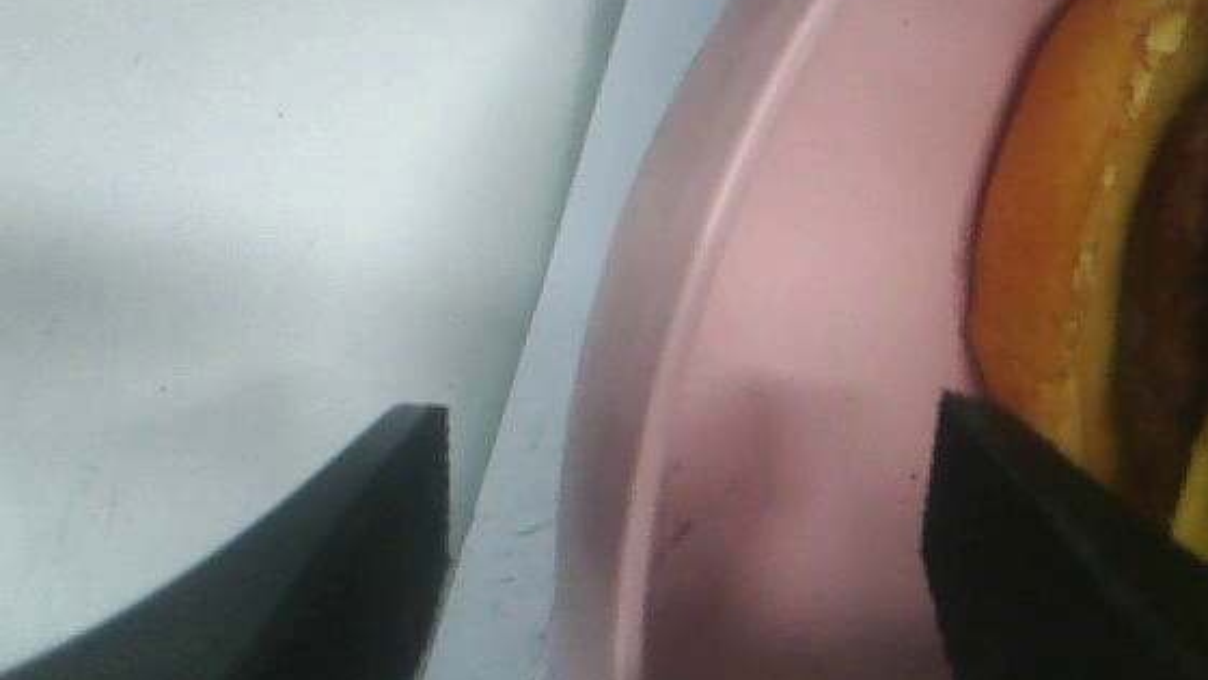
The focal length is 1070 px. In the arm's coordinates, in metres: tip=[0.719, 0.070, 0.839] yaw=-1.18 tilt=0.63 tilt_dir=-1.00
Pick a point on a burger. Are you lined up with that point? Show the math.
Burger: at (1165, 266)
Where the gripper would land if lowered straight down: (395, 277)
Offset right in the image ≈ 0.111 m
Offset up in the image ≈ 0.002 m
Image right, in the arm's axes = (cos(yaw), sin(yaw)) = (cos(-1.18), sin(-1.18)) = (0.381, -0.925)
Image up, in the arm's axes = (-sin(yaw), cos(yaw)) = (0.925, 0.381)
Move = offset right × image right + offset up × image up = 0.111 × (0.381, -0.925) + 0.002 × (0.925, 0.381) = (0.044, -0.102) m
Target = tip + move = (0.719, 0.070) + (0.044, -0.102) = (0.763, -0.032) m
Distance to move = √(0.044² + (-0.102)²) = 0.111 m
Lined up (within 0.02 m)? 0.111 ≥ 0.02, so no
